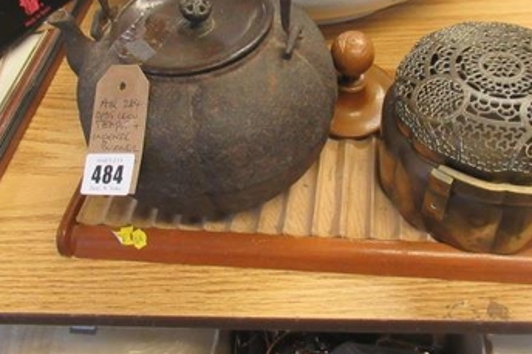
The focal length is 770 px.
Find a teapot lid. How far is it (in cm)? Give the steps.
Pixel: (192, 25)
Endpoints: (113, 40), (272, 10)
Size in the image = √((272 − 113)² + (40 − 10)²) = 162 px
Actual size ≈ 10.0 cm
Distance from the camera = focal length × actual size ÷ size in the image = 770 × 10.0 ÷ 162 = 47.5 cm
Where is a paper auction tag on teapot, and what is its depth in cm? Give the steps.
Pixel: (116, 132)
Endpoints: (105, 195), (129, 65)
Size in the image = √((129 − 105)² + (195 − 65)²) = 132 px
Actual size ≈ 7.9 cm
Distance from the camera = focal length × actual size ÷ size in the image = 770 × 7.9 ÷ 132 = 46.1 cm
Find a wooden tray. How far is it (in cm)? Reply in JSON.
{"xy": [373, 235], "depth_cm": 51.0}
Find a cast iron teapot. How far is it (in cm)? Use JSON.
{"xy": [206, 48], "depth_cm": 46.3}
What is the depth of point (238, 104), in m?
0.458
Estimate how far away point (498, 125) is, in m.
0.450
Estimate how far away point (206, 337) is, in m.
0.631
